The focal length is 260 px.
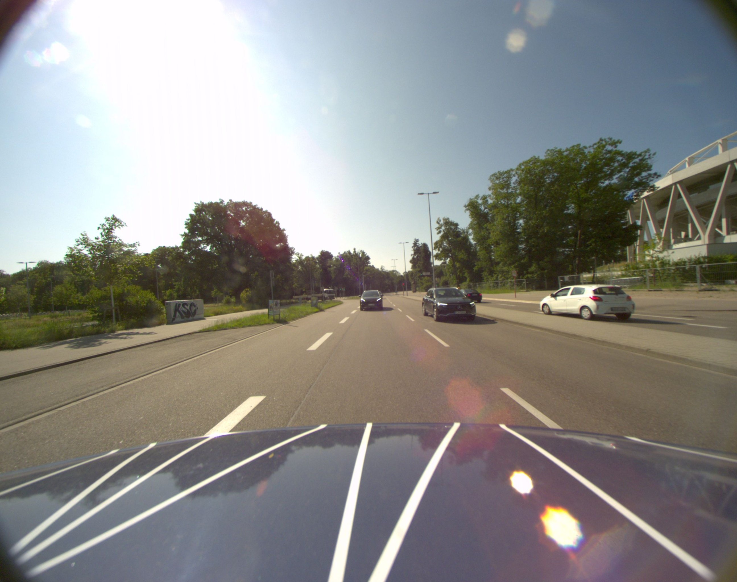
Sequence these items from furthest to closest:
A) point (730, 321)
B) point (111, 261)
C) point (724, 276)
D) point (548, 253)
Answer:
point (548, 253)
point (724, 276)
point (111, 261)
point (730, 321)

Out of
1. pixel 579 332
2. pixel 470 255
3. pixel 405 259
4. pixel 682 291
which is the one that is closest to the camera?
pixel 579 332

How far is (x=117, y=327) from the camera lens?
13.1m

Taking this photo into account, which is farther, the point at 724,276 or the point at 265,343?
the point at 724,276

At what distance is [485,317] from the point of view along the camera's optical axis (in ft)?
42.8

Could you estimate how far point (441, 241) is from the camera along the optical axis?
70438mm

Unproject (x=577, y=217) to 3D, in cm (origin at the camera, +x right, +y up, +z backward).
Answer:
(3824, 1414, -4774)

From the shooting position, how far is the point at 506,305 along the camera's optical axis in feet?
72.5

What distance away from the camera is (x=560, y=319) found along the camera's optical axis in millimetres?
11976

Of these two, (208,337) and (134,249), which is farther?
(134,249)

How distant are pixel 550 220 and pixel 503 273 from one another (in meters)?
12.4

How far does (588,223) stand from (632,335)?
53807 mm

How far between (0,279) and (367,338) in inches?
1409

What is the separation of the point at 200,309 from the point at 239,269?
26.9 meters

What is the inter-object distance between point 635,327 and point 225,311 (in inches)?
1040

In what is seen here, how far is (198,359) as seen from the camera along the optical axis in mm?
7212

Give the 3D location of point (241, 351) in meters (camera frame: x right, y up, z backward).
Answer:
(-4.00, -1.79, -8.05)

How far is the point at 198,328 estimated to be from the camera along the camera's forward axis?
13.8 metres

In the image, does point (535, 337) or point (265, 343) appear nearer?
point (535, 337)

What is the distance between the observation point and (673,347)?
5917 millimetres

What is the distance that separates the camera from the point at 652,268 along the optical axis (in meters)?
26.1

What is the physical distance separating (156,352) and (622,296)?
1636cm

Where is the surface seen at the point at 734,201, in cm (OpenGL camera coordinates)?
(7733, 1968, -5497)
